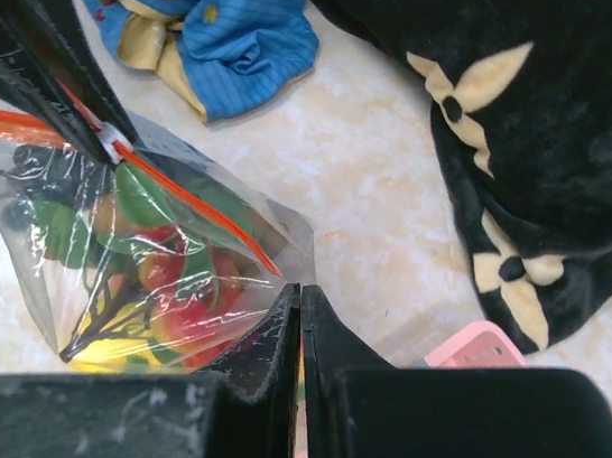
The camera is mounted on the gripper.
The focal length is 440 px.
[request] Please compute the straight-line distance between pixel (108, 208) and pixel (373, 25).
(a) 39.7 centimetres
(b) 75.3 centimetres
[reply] (a) 39.7 centimetres
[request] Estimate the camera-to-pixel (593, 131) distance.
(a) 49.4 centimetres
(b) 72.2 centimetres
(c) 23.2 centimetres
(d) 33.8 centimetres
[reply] (d) 33.8 centimetres
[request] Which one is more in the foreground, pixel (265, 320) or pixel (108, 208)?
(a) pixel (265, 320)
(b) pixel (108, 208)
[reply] (a) pixel (265, 320)
